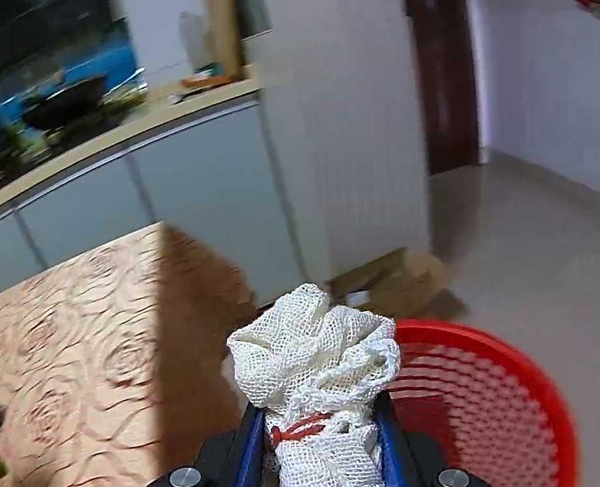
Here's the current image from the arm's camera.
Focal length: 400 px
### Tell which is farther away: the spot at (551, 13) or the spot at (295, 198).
Probably the spot at (551, 13).

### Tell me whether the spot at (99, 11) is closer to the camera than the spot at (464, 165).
Yep.

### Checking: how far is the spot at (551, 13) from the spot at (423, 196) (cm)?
I get 127.9 cm.

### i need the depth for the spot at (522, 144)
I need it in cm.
189.1 cm from the camera.

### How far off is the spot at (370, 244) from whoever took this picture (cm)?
Depth: 105.8 cm.

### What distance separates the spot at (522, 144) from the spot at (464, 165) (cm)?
It comes to 38.0 cm.

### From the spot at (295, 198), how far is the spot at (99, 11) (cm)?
~101.7 cm

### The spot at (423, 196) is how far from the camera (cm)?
I'd estimate 104.9 cm.

